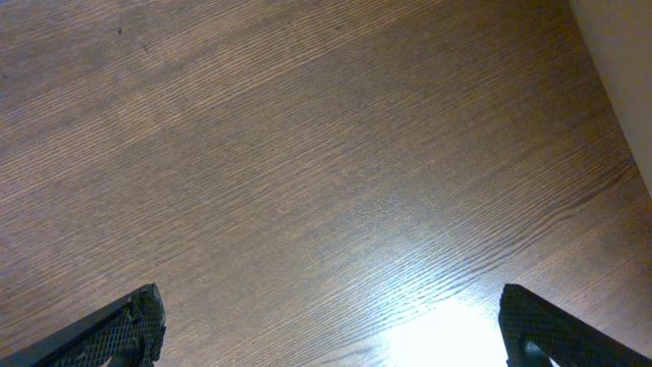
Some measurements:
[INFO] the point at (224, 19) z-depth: 12 inches.
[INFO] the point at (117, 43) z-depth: 11 inches.
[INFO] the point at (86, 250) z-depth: 11 inches.
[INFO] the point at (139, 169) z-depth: 11 inches.
